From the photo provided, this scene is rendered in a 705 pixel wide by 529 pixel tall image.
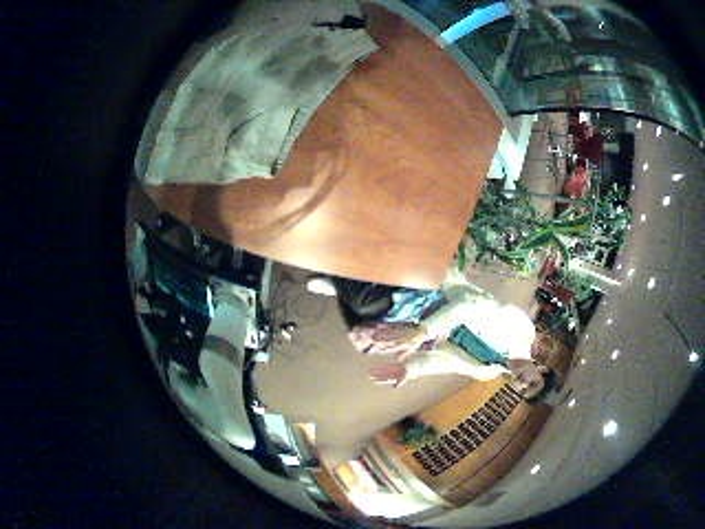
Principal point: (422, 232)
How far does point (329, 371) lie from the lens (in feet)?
3.865

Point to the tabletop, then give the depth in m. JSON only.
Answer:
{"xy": [386, 177], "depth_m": 0.317}

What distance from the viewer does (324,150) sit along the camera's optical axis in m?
0.239

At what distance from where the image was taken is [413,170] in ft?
1.136

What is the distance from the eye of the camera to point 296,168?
0.220 metres

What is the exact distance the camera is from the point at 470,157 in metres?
0.431

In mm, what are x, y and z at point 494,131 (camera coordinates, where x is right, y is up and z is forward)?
(235, 335, 464)

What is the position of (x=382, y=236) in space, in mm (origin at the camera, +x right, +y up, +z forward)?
(-87, -8, 346)

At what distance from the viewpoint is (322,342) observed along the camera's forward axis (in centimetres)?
109.7

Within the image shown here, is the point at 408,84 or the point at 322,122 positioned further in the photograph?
the point at 408,84

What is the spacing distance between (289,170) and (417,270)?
356 millimetres

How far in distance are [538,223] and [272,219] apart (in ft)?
2.639

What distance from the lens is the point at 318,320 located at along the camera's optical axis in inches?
41.14

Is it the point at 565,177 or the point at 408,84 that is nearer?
the point at 408,84

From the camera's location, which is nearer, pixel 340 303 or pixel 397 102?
pixel 397 102

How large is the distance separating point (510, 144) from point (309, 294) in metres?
1.721

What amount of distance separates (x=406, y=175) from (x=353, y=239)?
6.75 inches

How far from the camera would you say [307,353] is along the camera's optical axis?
1023mm
